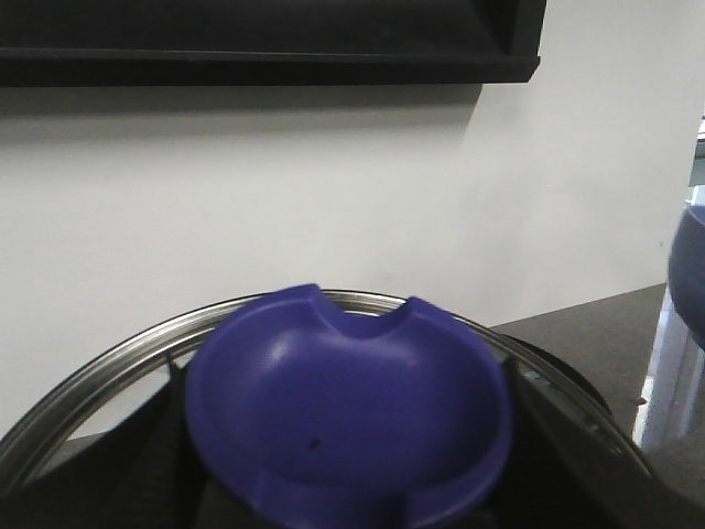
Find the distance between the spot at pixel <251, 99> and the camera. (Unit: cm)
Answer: 46.7 centimeters
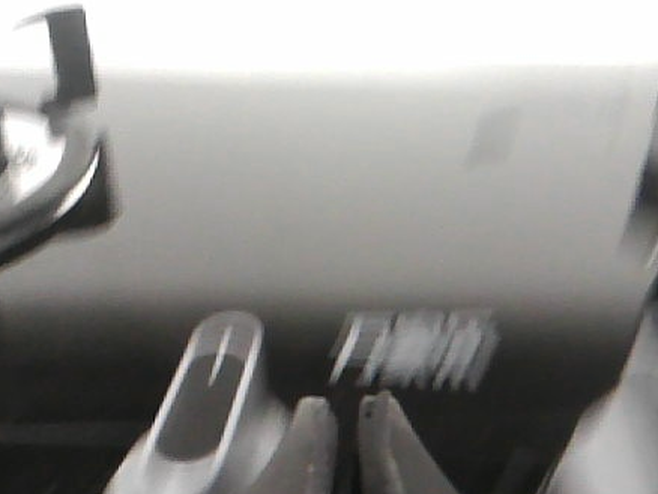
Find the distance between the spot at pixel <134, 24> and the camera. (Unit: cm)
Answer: 53.9 centimeters
